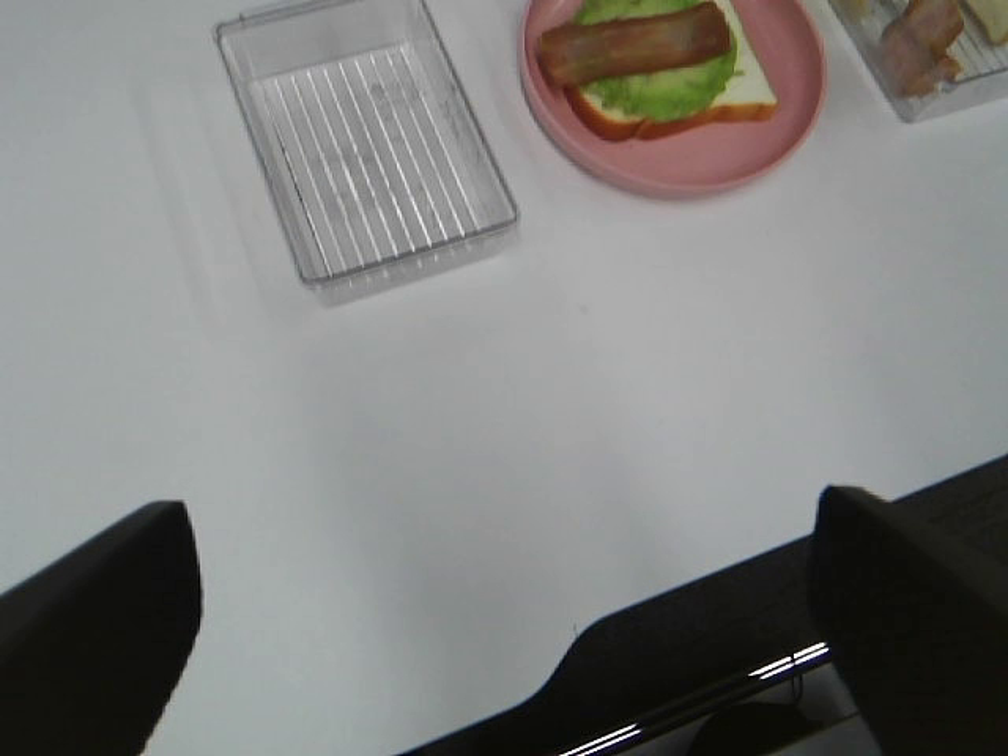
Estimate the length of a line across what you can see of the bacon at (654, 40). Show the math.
Physical size ≈ 13.0 cm
Endpoints: (539, 60), (728, 28)
Size in pixels = √((728 − 539)² + (60 − 28)²) = 192 px
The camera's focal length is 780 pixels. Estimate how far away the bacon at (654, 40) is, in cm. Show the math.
Distance from the camera = focal length × physical size ÷ size in pixels = 780 × 13.0 ÷ 192 = 52.8 cm
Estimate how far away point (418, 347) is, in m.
0.473
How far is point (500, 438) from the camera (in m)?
0.458
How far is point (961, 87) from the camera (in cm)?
52.6
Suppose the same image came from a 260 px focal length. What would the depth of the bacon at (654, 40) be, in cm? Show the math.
Distance from the camera = focal length × physical size ÷ size in pixels = 260 × 13.0 ÷ 192 = 17.6 cm
